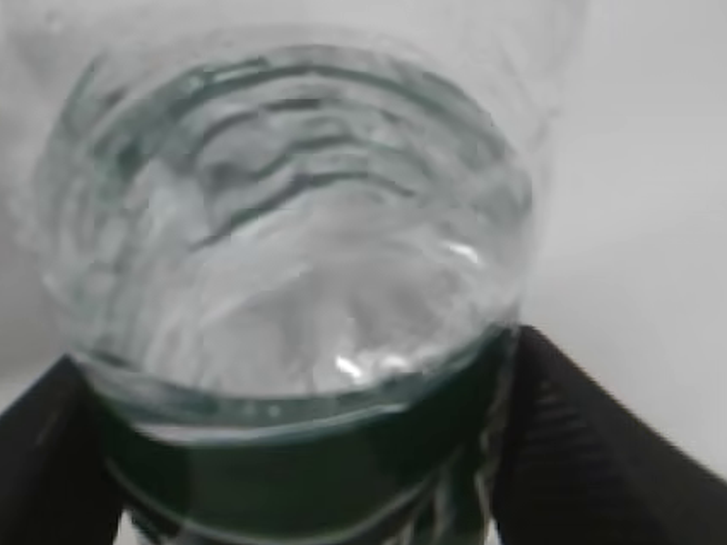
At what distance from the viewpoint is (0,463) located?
0.083 meters

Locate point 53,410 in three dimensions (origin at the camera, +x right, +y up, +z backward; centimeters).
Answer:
(-3.4, -1.5, -9.3)

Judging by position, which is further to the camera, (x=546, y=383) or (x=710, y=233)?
(x=710, y=233)

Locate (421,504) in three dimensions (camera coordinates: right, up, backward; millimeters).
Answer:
(6, -25, -93)

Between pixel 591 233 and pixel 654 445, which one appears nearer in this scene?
pixel 654 445

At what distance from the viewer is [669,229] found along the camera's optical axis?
0.821 ft

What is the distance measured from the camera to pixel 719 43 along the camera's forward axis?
351 mm

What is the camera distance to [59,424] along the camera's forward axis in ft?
0.296

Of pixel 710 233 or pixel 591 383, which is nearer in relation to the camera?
pixel 591 383

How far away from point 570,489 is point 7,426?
0.058 metres

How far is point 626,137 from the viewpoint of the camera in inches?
11.27

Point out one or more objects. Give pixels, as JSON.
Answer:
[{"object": "water", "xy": [281, 219]}]

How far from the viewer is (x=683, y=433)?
195mm

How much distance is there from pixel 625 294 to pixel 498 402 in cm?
13.4

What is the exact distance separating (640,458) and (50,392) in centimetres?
6.4

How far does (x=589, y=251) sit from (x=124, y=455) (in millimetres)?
172

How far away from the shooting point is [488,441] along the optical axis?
0.107 meters

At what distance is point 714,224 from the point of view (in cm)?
25.4
